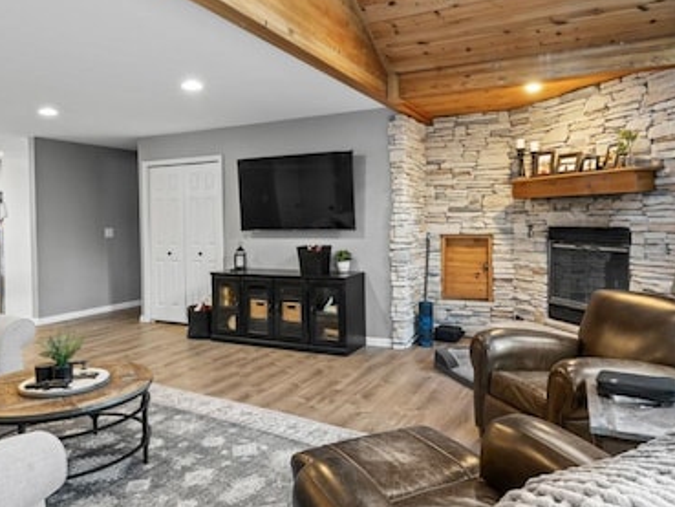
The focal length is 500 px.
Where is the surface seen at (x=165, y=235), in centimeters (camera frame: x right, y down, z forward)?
(-209, -24, 603)

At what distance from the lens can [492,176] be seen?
196 inches

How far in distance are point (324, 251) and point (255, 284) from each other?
0.78 m

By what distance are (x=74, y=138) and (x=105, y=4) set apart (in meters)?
4.29

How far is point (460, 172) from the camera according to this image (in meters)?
5.16

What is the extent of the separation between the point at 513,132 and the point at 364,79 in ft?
6.01

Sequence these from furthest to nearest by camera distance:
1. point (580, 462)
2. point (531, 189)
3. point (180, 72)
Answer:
point (531, 189) → point (180, 72) → point (580, 462)

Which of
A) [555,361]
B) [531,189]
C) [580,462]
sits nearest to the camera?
[580,462]

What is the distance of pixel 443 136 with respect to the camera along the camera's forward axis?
206 inches

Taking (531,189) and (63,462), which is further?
(531,189)

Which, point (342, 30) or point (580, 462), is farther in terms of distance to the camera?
point (342, 30)

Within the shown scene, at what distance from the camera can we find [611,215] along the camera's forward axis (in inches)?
159

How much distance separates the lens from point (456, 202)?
517 cm

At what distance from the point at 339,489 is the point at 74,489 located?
175 centimetres

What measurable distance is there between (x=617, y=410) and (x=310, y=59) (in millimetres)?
2526

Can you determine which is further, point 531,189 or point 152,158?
point 152,158

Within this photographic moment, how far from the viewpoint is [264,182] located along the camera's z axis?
5.24 metres

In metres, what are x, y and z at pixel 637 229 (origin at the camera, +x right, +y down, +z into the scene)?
(2.27, -0.19, 3.85)

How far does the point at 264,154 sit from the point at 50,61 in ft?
7.92

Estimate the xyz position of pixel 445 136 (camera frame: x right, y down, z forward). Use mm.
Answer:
(1123, -1238, 5212)

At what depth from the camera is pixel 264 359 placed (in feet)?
14.7

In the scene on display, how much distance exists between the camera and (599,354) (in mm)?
2630

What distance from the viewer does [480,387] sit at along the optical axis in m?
2.75
